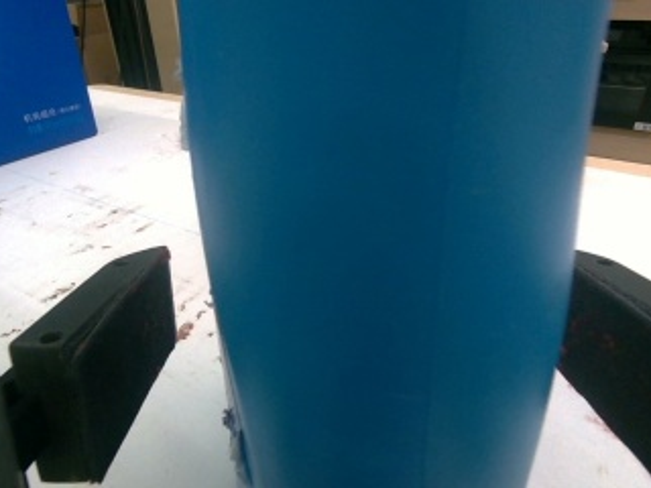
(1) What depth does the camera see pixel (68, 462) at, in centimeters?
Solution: Pixel (68, 462) sits about 6.6 centimeters away.
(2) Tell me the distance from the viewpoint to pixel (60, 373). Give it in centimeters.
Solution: Depth: 6.1 centimeters.
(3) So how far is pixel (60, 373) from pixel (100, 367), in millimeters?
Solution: Looks like 7 millimeters.
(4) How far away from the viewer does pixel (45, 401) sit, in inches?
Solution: 2.5 inches or so.
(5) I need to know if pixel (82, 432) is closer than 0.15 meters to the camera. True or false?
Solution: true
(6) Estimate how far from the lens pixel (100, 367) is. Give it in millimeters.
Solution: 68 millimeters or so.
